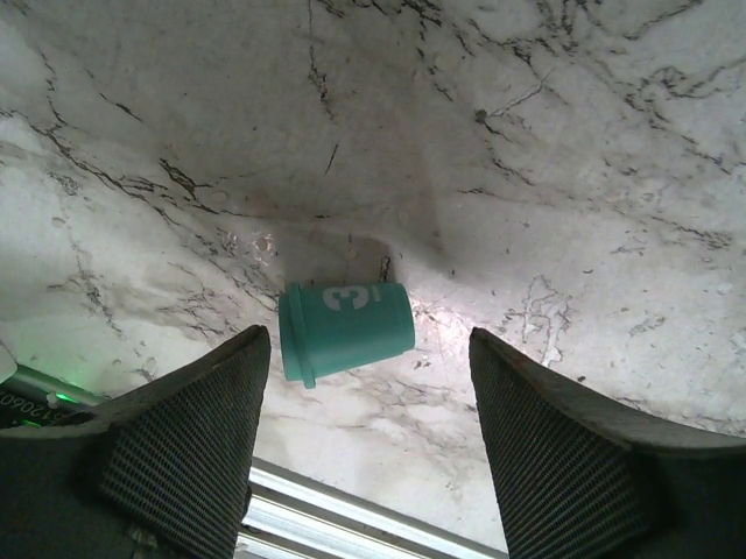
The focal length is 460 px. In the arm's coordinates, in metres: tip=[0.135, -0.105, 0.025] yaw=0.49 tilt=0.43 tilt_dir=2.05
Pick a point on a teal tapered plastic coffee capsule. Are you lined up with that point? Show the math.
Teal tapered plastic coffee capsule: at (335, 328)
Spot straight below the gripper: (353, 336)
Error right in the image ≈ -0.005 m
Error up in the image ≈ 0.005 m
Image right, in the arm's axes = (cos(yaw), sin(yaw)) = (cos(0.49), sin(0.49)) = (0.882, 0.471)
Image up, in the arm's axes = (-sin(yaw), cos(yaw)) = (-0.471, 0.882)
Move = error right × image right + error up × image up = -0.005 × (0.882, 0.471) + 0.005 × (-0.471, 0.882) = (-0.007, 0.002) m
New position = tip + move = (0.135, -0.105) + (-0.007, 0.002) = (0.128, -0.103) m
Length of the move = √((-0.007)² + 0.002²) = 0.007 m
Lined up (within 0.02 m)? 0.007 < 0.02, so yes
